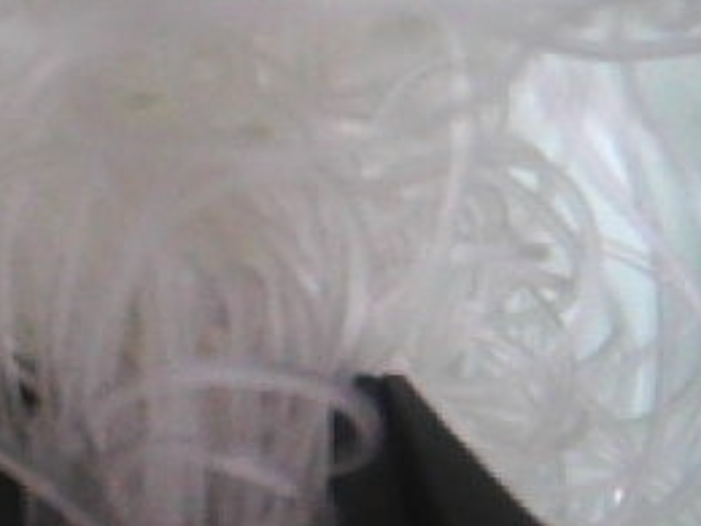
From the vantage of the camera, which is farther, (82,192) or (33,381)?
(82,192)

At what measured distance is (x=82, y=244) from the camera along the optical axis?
0.113m

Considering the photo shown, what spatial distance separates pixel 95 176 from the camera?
0.127 m

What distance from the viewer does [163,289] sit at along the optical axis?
0.359 feet

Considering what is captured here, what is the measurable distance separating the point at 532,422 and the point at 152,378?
0.371 feet

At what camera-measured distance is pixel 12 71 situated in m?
0.158

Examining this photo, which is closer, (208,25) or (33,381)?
(33,381)

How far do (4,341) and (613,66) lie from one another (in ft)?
0.429

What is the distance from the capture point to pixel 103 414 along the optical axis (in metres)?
0.098

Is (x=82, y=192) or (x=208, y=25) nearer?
(x=82, y=192)

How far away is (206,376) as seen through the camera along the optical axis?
9.7 cm

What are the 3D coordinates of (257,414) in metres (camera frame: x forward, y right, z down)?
(0.099, -0.007, 0.011)

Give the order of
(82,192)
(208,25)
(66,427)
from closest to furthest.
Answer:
(66,427)
(82,192)
(208,25)

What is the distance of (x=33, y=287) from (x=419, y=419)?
36 mm

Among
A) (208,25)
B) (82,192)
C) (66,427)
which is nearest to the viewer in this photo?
(66,427)

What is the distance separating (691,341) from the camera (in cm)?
21.6

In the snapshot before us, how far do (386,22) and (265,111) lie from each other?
0.027 metres

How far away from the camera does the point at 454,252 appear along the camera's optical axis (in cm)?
18.5

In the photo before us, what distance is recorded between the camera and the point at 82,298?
4.29 inches

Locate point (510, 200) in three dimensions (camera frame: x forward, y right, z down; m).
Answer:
(0.199, 0.023, -0.009)

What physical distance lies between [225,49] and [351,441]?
73mm

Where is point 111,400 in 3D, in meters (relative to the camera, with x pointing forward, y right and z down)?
(0.098, -0.018, 0.010)

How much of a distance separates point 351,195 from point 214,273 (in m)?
0.041
